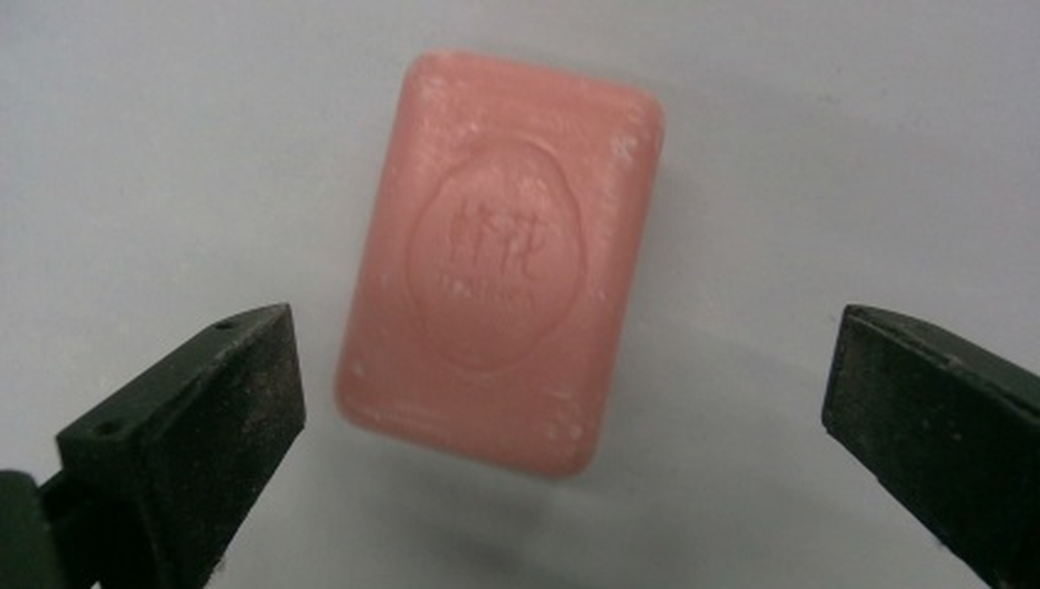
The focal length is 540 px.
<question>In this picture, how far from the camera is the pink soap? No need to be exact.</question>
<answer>10 centimeters</answer>
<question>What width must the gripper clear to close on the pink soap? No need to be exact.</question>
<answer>5 centimeters</answer>
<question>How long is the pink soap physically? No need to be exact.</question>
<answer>7 centimeters</answer>
